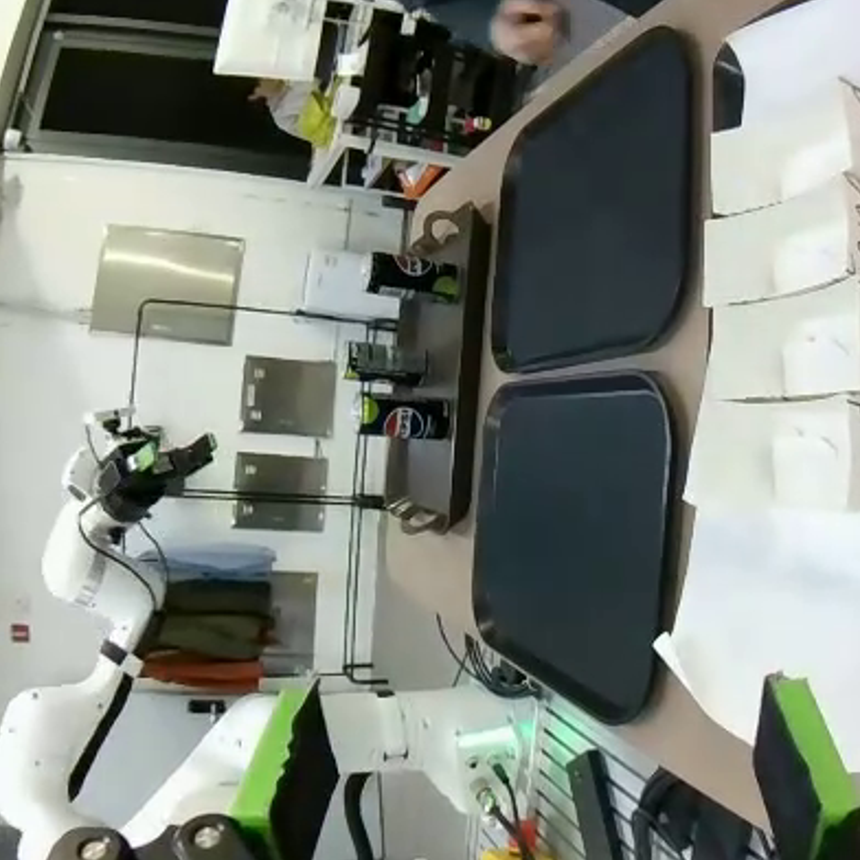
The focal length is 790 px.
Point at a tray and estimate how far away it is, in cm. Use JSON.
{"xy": [578, 450], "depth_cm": 66.5}
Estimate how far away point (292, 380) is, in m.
3.81
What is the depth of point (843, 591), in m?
0.38
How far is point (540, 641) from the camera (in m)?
0.71
